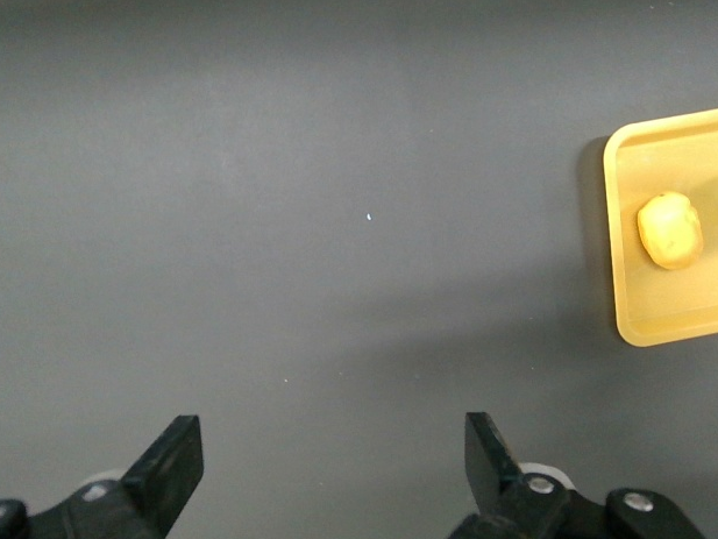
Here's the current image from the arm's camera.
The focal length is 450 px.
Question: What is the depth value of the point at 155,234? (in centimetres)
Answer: 51.4 cm

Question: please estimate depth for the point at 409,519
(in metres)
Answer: 0.594 m

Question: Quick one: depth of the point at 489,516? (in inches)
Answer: 3.5 in

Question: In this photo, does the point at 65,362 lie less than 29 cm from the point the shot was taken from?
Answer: No

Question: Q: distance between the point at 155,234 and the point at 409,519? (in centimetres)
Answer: 48.4 cm

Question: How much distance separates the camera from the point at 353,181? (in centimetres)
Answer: 51.8 cm

